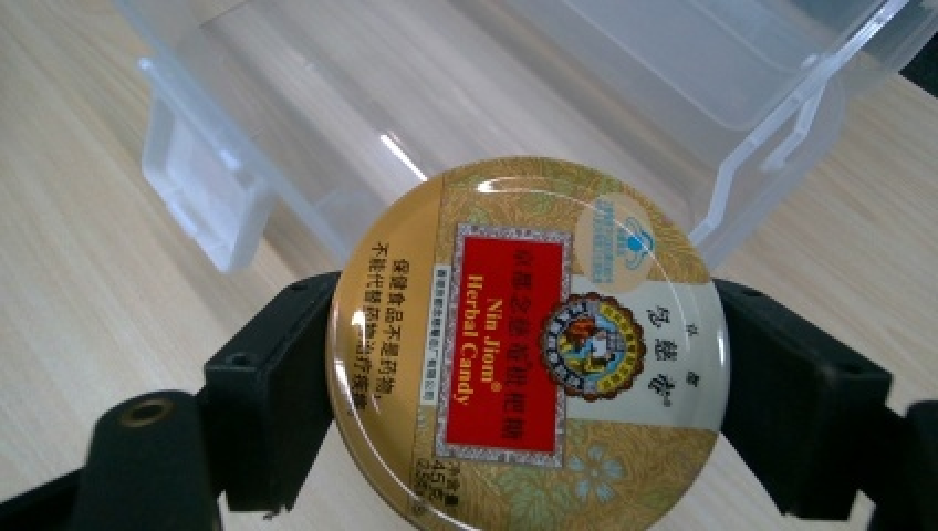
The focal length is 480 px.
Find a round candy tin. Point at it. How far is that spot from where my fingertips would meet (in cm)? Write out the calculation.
Where the fingertips would meet: pixel (506, 293), depth: about 11.2 cm
Round candy tin: pixel (529, 361), depth: about 6.9 cm
Forward = object depth - fingertip depth = 6.9 - 11.2 = -4.3 cm
Right of the fingertips: about 0.0 cm
Down from the fingertips: about 0.7 cm
Straight-line distance = sqrt(forward^2 + right^2 + down^2) = sqrt((-4.3)^2 + 0.0^2 + 0.7^2) = 4.4 cm
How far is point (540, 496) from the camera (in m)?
0.07
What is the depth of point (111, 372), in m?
0.23
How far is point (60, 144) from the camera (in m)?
0.27
